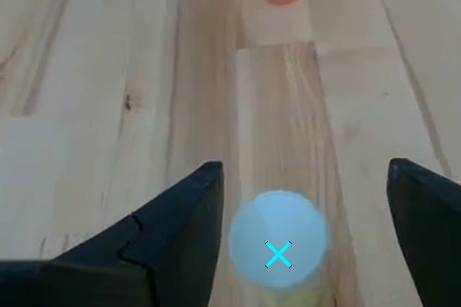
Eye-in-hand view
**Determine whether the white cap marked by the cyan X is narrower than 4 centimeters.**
yes

